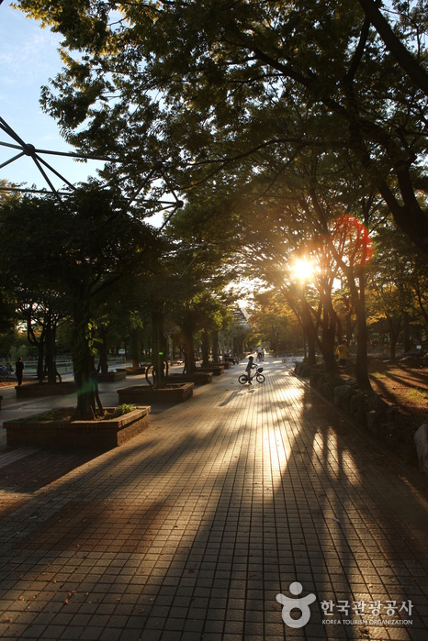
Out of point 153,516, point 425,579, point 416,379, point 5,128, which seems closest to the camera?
point 425,579

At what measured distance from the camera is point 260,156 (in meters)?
11.1

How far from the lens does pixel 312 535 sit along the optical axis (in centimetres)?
436

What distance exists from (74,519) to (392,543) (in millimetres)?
3160

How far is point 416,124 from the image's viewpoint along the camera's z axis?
407 inches

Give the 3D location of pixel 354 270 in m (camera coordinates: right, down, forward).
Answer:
(4.96, -1.79, 16.38)

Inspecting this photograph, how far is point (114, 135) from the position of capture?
27.4 feet

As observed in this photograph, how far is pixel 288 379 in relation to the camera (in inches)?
1047

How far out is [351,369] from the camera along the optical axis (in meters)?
24.8

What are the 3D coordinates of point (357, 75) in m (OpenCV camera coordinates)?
(2.52, -4.31, 8.12)

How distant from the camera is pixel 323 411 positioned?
1270cm

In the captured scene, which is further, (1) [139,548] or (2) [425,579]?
(1) [139,548]

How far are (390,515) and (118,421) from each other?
17.0 feet

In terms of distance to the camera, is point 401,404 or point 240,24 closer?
point 240,24

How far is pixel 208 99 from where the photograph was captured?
8070mm

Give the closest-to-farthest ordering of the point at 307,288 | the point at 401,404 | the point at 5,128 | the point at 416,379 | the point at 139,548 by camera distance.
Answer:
the point at 139,548, the point at 5,128, the point at 401,404, the point at 416,379, the point at 307,288

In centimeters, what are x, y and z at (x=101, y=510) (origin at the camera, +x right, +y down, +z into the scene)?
(-125, 211, 514)

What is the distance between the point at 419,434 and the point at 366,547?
2544mm

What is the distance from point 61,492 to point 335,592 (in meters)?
3.78

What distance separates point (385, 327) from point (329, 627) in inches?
2455

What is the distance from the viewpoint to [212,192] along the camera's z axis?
479 inches

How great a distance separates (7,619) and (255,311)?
3945 cm
